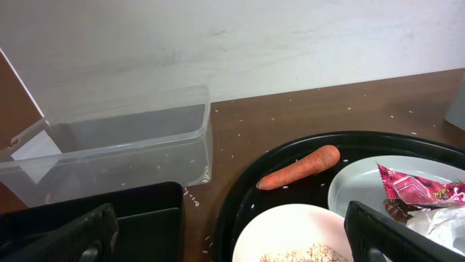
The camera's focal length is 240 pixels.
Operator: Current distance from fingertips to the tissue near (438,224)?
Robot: 227mm
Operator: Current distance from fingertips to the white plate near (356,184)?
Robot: 264mm
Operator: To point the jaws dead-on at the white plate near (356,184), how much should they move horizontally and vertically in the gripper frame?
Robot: right: 159mm; down: 122mm
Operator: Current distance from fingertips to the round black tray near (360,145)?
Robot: 349mm
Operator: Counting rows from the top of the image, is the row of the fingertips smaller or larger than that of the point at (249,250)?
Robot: smaller
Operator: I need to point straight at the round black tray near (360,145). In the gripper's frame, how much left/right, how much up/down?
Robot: right: 205mm; down: 114mm
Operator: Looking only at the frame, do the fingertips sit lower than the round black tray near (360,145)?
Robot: yes
